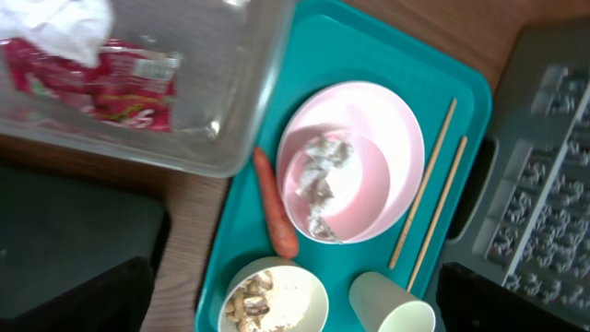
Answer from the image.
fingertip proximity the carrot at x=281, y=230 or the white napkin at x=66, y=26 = carrot
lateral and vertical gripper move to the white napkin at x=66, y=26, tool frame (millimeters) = 176 to the left and 69 up
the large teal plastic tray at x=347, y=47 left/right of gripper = right
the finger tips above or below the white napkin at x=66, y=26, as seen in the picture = below
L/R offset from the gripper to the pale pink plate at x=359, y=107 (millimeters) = 73 to the right
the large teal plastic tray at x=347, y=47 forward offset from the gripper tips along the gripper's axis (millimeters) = 287
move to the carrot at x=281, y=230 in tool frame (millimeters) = 15 to the left, 128 down and 186 forward
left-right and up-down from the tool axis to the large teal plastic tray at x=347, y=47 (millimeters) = 57 to the right and 45 up
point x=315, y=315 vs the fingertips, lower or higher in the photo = lower
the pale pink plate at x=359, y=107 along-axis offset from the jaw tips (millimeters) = 267
